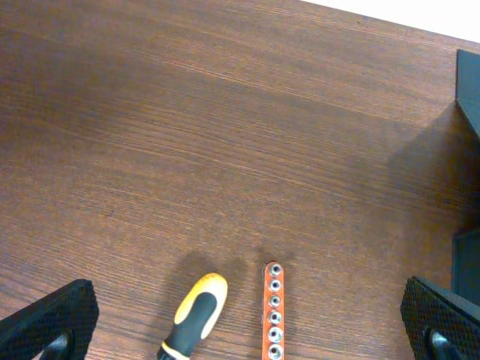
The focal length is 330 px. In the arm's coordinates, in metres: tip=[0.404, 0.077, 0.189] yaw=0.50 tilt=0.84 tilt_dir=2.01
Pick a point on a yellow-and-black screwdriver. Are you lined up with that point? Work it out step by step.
Yellow-and-black screwdriver: at (198, 311)
Where the gripper would land if lowered vertically: (234, 304)
Offset right in the picture ≈ -0.028 m
Offset up in the picture ≈ -0.005 m
Picture right, in the arm's axes = (cos(yaw), sin(yaw)) = (cos(0.50), sin(0.50)) = (0.878, 0.479)
Picture up, in the arm's axes = (-sin(yaw), cos(yaw)) = (-0.479, 0.878)
Move = offset right × picture right + offset up × picture up = -0.028 × (0.878, 0.479) + (-0.005) × (-0.479, 0.878) = (-0.022, -0.018) m
Target = tip + move = (0.404, 0.077) + (-0.022, -0.018) = (0.382, 0.059) m
Length of the move = √((-0.022)² + (-0.018)²) = 0.028 m
Lined up (within 0.02 m)? 0.028 ≥ 0.02, so no
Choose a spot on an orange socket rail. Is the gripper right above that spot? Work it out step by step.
Orange socket rail: at (274, 271)
Where the gripper would land if lowered vertically: (234, 304)
Offset right in the picture ≈ 0.033 m
Offset up in the picture ≈ 0.027 m
Picture right, in the arm's axes = (cos(yaw), sin(yaw)) = (cos(0.50), sin(0.50)) = (0.878, 0.479)
Picture up, in the arm's axes = (-sin(yaw), cos(yaw)) = (-0.479, 0.878)
Move = offset right × picture right + offset up × picture up = 0.033 × (0.878, 0.479) + 0.027 × (-0.479, 0.878) = (0.016, 0.040) m
Target = tip + move = (0.404, 0.077) + (0.016, 0.040) = (0.420, 0.117) m
Length of the move = √(0.016² + 0.040²) = 0.043 m
Lined up (within 0.02 m)? 0.043 ≥ 0.02, so no
